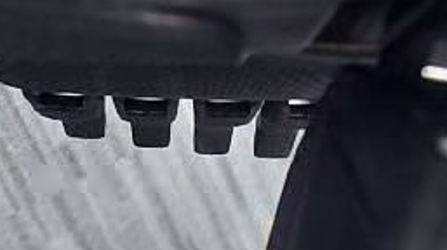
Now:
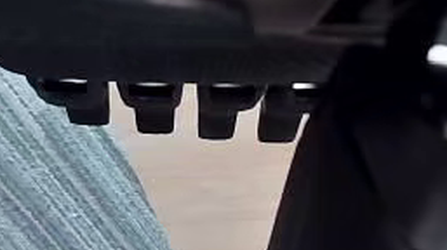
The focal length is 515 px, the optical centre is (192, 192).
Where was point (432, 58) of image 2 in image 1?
moved
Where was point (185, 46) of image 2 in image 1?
on the gripper
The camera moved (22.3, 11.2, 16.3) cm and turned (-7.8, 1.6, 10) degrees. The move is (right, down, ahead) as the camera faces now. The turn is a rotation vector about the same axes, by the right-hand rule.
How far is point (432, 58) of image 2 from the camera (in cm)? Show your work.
Match in image 1: it moved, so can't triangulate
Depth by eye ≈ 5.0 cm
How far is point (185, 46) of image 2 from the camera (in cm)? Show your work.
Match in image 1: it moves with the camera, so can't triangulate
Depth by eye ≈ 6.1 cm
